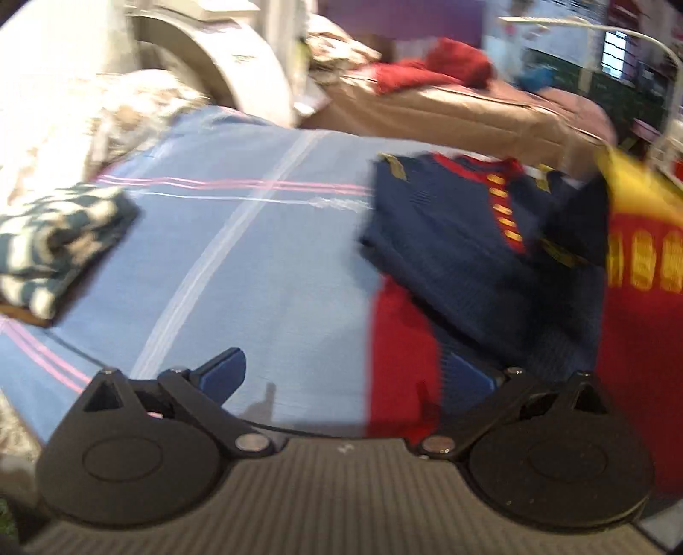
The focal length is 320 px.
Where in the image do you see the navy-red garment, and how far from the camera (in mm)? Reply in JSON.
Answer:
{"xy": [461, 256], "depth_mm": 300}

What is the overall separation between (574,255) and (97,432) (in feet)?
1.28

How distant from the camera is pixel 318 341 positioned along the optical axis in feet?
0.83

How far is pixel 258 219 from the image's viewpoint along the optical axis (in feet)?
1.22

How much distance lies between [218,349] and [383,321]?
0.14m

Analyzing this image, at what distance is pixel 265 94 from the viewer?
860 mm

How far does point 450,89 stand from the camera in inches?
39.03

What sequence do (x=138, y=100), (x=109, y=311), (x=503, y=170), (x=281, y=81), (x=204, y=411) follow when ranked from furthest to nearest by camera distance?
(x=281, y=81) → (x=138, y=100) → (x=503, y=170) → (x=109, y=311) → (x=204, y=411)

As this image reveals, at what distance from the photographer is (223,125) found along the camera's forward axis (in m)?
0.60

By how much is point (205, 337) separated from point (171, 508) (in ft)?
0.76

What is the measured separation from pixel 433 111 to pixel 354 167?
2.500ft

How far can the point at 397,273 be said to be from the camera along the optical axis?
275 millimetres

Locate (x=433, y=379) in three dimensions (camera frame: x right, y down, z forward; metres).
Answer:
(0.062, 0.075, 0.215)

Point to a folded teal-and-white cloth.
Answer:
[56, 243]

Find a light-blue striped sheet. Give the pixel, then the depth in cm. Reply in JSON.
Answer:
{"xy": [239, 256], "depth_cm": 32.4}

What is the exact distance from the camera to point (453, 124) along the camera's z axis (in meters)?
1.02

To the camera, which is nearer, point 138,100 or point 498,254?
point 498,254

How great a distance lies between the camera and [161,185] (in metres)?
0.44

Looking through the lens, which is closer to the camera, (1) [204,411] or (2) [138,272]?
(1) [204,411]

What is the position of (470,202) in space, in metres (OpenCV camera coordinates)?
(0.153, -0.089, 0.370)
